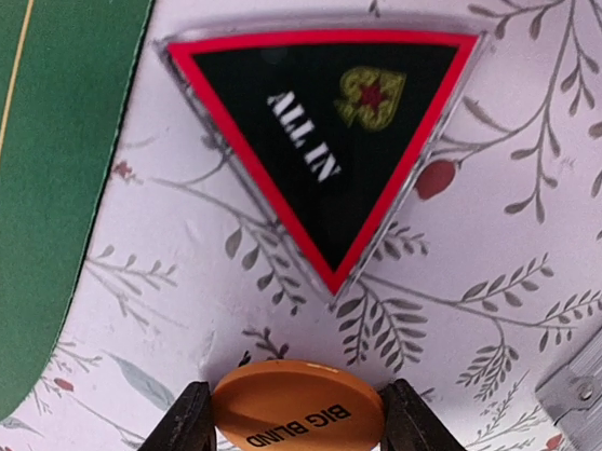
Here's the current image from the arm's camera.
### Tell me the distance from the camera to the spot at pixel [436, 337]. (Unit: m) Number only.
0.090

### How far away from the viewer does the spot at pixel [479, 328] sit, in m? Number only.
0.090

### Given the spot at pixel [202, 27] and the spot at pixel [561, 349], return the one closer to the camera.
spot at pixel [202, 27]

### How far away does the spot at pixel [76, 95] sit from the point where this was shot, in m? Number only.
0.072

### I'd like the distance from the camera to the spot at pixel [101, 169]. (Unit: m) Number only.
0.077

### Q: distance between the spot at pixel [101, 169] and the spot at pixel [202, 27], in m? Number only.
0.040

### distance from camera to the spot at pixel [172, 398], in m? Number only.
0.099

